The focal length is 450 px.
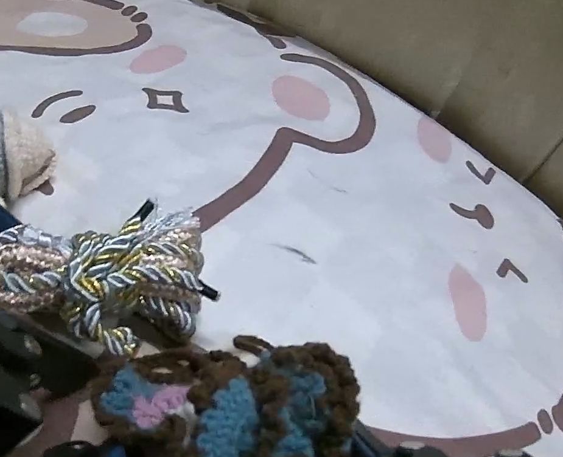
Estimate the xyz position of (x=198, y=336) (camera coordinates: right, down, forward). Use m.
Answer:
(-0.034, 0.044, 0.178)

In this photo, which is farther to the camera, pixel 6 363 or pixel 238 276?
pixel 238 276

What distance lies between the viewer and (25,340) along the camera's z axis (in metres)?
0.106

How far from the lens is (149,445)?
0.322 ft

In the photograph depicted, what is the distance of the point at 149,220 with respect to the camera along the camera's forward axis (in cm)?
15.9

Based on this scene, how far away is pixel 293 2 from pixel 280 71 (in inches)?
3.28

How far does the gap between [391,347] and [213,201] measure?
113mm

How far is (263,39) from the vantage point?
34.5 centimetres

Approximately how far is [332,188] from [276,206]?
40mm

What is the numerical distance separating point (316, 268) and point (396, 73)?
0.210 metres

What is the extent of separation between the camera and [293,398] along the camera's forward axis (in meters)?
0.110

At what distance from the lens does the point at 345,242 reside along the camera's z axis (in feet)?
0.770

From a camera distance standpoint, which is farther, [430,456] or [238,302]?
[238,302]

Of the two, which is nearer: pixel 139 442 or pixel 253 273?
pixel 139 442

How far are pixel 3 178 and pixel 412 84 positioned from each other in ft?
0.981

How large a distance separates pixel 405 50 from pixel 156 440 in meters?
0.330

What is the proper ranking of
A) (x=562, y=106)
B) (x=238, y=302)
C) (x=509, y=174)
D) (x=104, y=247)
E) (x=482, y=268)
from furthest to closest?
(x=509, y=174)
(x=562, y=106)
(x=482, y=268)
(x=238, y=302)
(x=104, y=247)

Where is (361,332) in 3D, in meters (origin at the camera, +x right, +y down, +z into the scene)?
(0.037, 0.047, 0.203)

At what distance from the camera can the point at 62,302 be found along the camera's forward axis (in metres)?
0.137

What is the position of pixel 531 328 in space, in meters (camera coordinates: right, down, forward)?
(0.153, 0.054, 0.241)

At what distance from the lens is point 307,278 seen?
0.699 ft

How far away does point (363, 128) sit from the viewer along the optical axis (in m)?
0.304

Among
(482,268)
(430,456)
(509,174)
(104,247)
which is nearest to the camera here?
(430,456)
